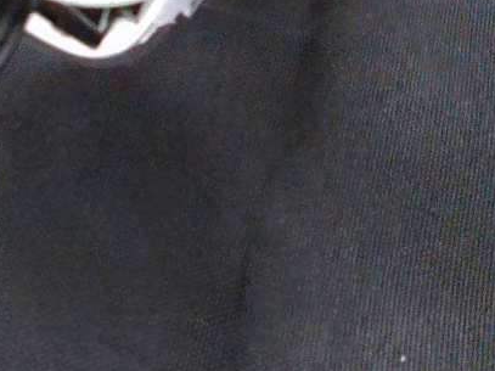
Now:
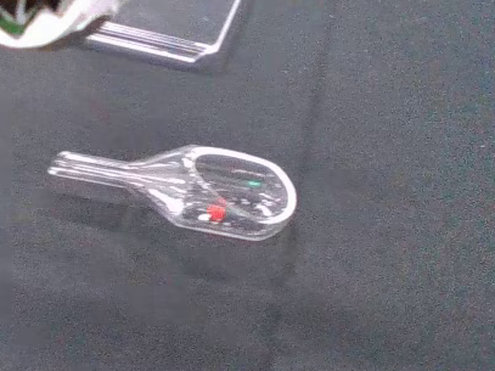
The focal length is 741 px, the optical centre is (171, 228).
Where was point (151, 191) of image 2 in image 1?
out of view
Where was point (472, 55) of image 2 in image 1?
out of view
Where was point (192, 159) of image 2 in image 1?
out of view
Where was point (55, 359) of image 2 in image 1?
out of view
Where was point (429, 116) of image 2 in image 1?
out of view
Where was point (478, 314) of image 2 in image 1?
out of view
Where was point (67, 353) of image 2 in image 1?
out of view
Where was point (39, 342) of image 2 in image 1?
out of view
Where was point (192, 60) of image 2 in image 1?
out of view
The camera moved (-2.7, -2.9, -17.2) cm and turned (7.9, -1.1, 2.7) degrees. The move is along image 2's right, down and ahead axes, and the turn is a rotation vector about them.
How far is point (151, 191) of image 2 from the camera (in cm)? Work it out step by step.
In image 1: out of view, so can't triangulate
Depth by eye ≈ 32.6 cm
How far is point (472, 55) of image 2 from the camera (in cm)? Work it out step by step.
In image 1: out of view, so can't triangulate
Depth by eye ≈ 39.0 cm
